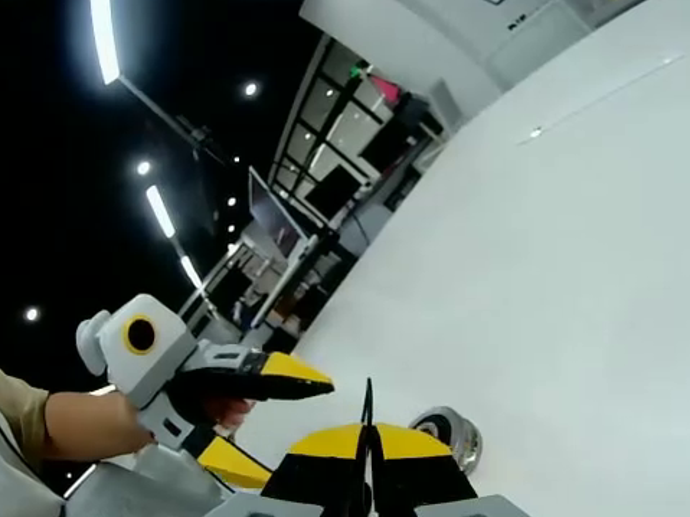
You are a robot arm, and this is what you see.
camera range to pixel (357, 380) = 27.8 cm
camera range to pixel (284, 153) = 431.4 cm
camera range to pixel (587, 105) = 25.5 cm
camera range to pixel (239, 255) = 463.6 cm
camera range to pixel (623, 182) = 14.0 cm
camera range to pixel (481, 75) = 149.1 cm
